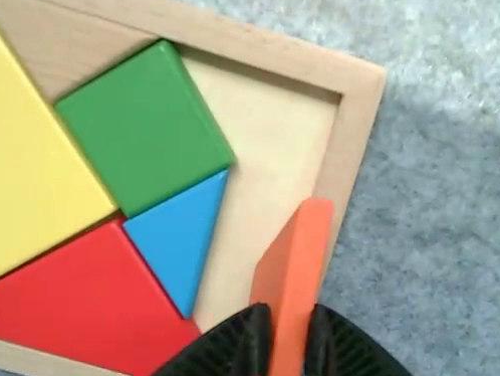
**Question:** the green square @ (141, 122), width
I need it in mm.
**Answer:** Close to 35 millimetres.

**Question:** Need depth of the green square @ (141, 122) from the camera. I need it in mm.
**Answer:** It's roughly 121 millimetres from the lens.

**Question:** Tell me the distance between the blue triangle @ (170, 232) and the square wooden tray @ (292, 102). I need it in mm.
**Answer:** Around 51 millimetres.

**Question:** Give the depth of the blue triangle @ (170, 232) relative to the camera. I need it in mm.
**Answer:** Roughly 129 millimetres.

